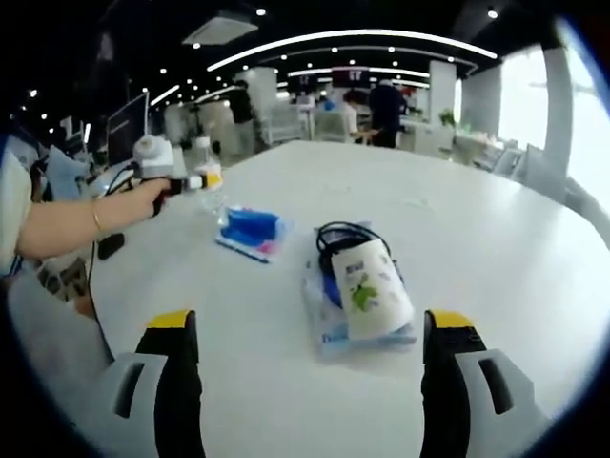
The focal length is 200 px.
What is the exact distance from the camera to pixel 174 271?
11.03 inches

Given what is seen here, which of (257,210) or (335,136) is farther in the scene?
(335,136)

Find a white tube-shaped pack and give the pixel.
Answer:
(372, 286)

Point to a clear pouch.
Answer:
(329, 329)

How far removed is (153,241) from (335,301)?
1.312 ft

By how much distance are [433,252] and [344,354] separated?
225 mm

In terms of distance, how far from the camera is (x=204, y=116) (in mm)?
3974

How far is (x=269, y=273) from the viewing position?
280 millimetres

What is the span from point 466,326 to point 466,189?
64.1 centimetres

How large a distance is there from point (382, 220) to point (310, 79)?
3.44m

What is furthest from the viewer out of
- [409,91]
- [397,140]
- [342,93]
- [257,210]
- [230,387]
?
[409,91]

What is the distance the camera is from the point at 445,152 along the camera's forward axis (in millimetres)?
2495

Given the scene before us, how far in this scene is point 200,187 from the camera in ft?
1.13

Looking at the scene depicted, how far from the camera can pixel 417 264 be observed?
0.898ft

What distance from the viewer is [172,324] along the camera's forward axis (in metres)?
0.07

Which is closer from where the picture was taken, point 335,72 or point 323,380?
point 323,380

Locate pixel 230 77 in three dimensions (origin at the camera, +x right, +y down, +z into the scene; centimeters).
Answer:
(-199.5, -371.1, 382.7)

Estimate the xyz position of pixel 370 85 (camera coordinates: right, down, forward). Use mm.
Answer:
(913, -2082, 2402)

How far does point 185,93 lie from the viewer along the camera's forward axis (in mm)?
3514
